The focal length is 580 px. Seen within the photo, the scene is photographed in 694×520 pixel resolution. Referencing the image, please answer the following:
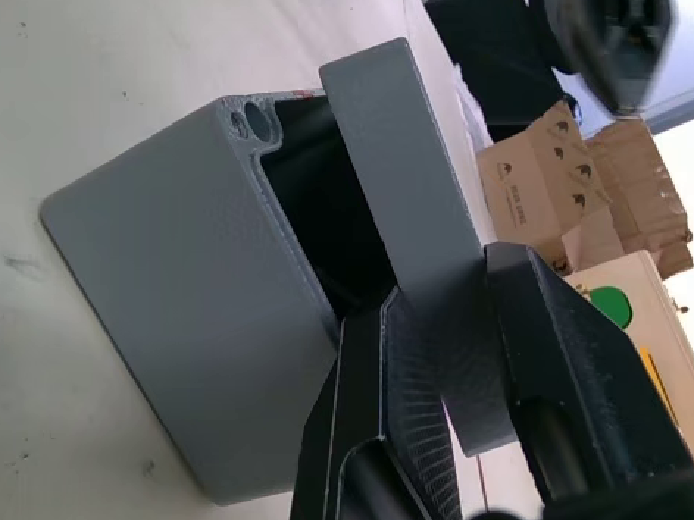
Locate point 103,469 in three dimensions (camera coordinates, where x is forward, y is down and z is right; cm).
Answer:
(9.2, 3.3, -3.8)

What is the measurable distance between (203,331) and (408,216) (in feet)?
0.13

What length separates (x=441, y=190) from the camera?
95 millimetres

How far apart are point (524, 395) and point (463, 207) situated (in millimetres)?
42

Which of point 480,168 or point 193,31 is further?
point 480,168

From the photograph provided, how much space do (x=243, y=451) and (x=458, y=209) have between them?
5.9cm

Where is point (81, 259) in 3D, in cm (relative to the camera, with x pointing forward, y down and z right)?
(10.0, 0.0, -4.5)

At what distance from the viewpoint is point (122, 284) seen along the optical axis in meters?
0.10

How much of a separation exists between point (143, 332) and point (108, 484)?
0.03 m

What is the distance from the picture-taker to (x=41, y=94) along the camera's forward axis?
0.11 metres

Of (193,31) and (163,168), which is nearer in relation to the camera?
(163,168)

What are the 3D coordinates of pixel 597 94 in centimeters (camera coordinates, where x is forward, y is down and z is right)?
(15.8, -4.7, 7.1)

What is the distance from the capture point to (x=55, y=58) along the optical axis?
0.12m

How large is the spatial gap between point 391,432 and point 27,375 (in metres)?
0.06

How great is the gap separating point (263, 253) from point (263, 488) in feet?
0.15

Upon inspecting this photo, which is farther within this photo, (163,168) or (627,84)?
(627,84)

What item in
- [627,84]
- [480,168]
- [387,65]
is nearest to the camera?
[387,65]

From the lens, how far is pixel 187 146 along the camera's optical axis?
0.09 meters

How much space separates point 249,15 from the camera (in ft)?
0.70

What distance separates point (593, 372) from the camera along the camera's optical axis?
0.06 metres

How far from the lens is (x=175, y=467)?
0.11 m

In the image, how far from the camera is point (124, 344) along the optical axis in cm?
10.3

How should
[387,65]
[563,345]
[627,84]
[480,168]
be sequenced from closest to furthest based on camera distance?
[563,345], [387,65], [627,84], [480,168]
